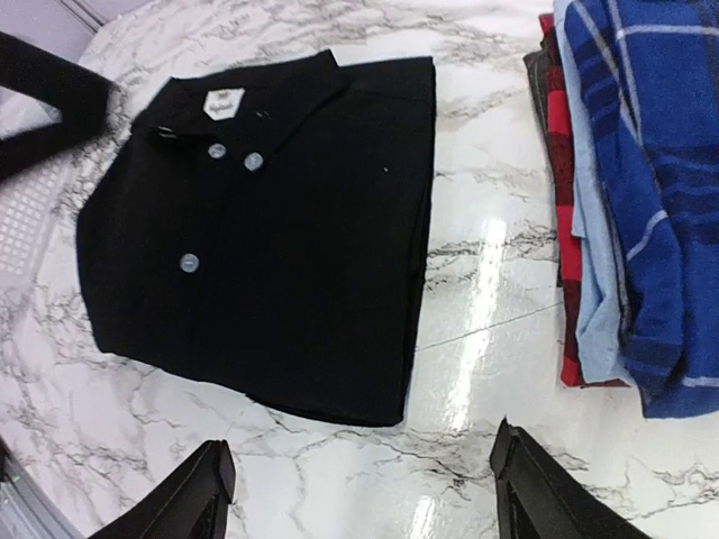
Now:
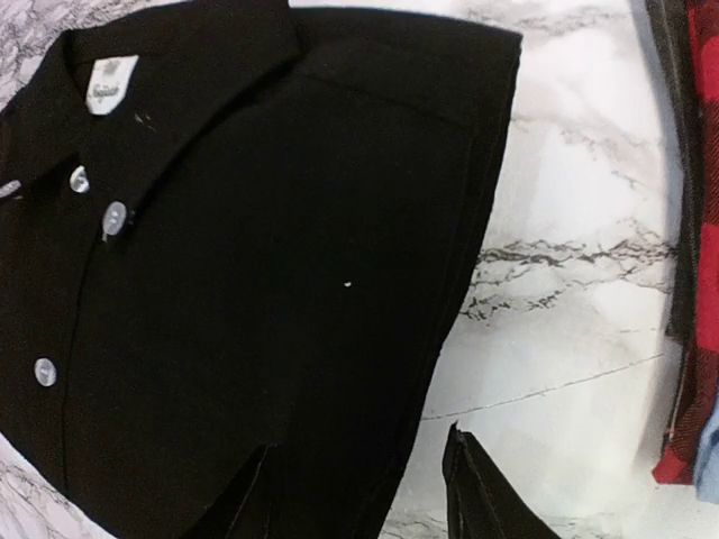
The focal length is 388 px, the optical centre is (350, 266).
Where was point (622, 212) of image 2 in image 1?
[518, 217]
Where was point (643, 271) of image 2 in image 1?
[536, 250]
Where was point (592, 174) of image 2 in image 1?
[495, 198]
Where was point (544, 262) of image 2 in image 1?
[466, 253]
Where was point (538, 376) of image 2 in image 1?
[470, 322]
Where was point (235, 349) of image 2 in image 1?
[287, 312]
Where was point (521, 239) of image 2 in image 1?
[451, 242]
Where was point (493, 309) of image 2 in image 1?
[436, 283]
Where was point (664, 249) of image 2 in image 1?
[552, 235]
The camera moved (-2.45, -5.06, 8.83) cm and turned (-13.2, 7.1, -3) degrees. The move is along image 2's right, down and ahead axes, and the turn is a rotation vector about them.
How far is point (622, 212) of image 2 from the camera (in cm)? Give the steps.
Same point in image 1: (518, 217)
Lens distortion: too large to triangulate
Estimated depth ≈ 11.1 cm
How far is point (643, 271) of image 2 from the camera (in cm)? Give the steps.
Same point in image 1: (536, 250)
Lens distortion: too large to triangulate
Estimated depth ≈ 10.8 cm
